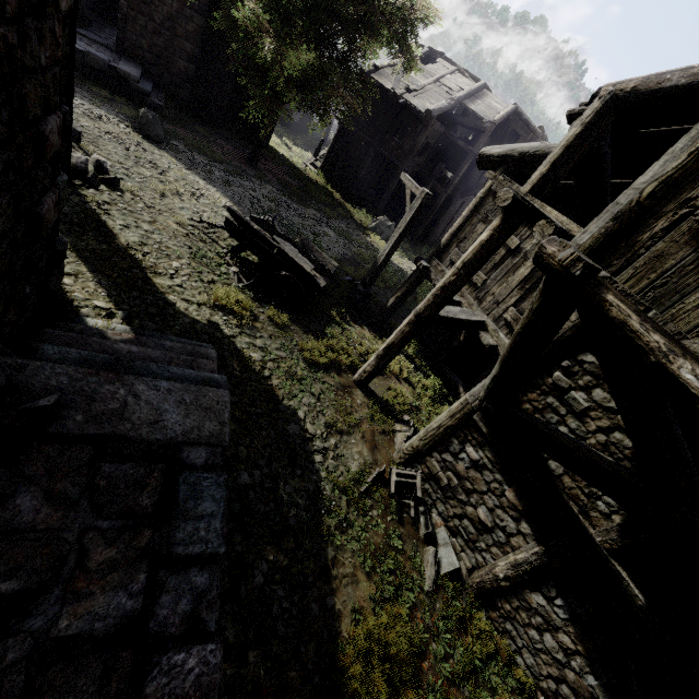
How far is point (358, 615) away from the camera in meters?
4.74

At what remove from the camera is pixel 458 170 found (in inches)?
878

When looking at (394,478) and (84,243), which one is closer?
(394,478)

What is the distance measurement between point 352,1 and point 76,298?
41.5ft

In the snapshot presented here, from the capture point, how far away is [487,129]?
2086 centimetres

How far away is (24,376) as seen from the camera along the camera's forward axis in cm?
347

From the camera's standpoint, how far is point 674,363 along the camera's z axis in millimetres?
2770

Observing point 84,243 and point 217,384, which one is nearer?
point 217,384

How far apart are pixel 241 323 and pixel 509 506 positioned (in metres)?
6.46

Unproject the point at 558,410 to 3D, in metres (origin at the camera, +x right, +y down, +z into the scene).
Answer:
(3.23, 0.94, 5.40)

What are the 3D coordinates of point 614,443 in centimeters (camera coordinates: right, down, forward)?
(370, 132, 488)

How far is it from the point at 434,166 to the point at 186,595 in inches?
1090

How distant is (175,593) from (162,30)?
2306cm

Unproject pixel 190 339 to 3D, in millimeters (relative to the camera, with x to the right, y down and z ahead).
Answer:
(-3064, -200, 6738)

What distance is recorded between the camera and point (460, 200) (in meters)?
25.9

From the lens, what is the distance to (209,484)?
11.9 ft

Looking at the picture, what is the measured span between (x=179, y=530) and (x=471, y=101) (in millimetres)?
26090

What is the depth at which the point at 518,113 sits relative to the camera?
71.1 ft

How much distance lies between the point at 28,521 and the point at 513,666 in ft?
23.4

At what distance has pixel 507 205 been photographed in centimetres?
592

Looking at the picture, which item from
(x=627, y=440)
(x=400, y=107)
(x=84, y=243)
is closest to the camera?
(x=627, y=440)

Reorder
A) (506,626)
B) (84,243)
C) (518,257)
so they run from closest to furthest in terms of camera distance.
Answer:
(506,626)
(84,243)
(518,257)

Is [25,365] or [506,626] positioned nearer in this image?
[25,365]
